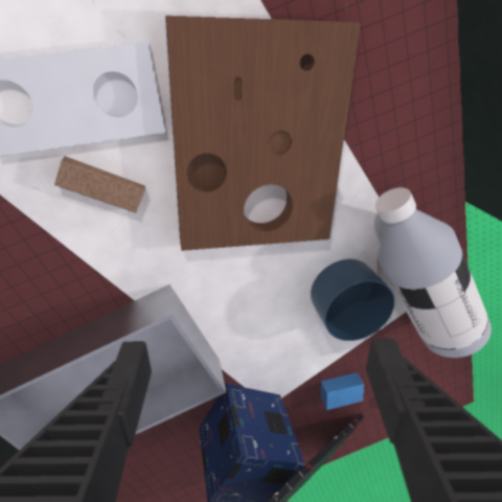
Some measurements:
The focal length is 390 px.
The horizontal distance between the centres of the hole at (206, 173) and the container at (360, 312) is 19.6 cm.
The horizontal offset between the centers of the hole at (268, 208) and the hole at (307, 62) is 11.4 cm.
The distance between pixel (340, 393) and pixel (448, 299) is 18.2 cm.
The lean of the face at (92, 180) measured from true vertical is 90 degrees.
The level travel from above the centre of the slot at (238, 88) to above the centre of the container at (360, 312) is 22.9 cm.
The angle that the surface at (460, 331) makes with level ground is 9 degrees.
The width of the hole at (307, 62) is 1.1 cm.
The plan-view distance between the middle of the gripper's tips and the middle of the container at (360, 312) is 19.5 cm.
